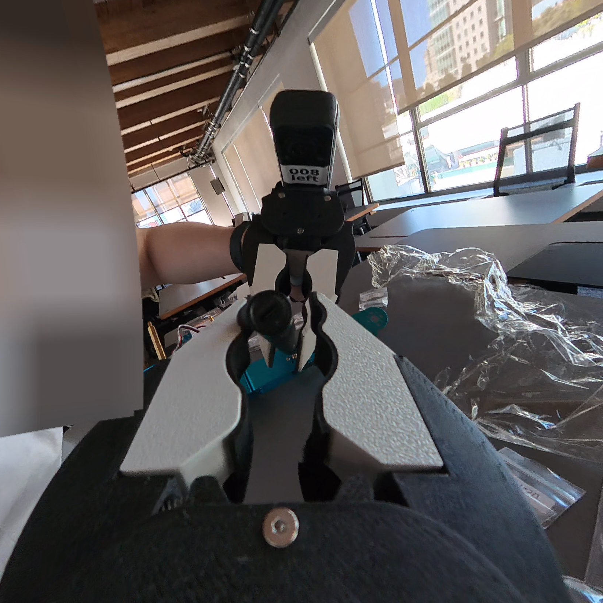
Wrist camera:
Q: How far back from the lens is the point at x=410, y=90?
A: 373 cm.
Q: Given 200 cm, is the point at x=346, y=11 nearer the camera than that?
A: No.
Q: Who's closer to the camera, the point at x=502, y=34 or the point at x=364, y=268?
A: The point at x=364, y=268.
Q: At what distance from the camera does the point at x=600, y=204 appear?
A: 261 cm.
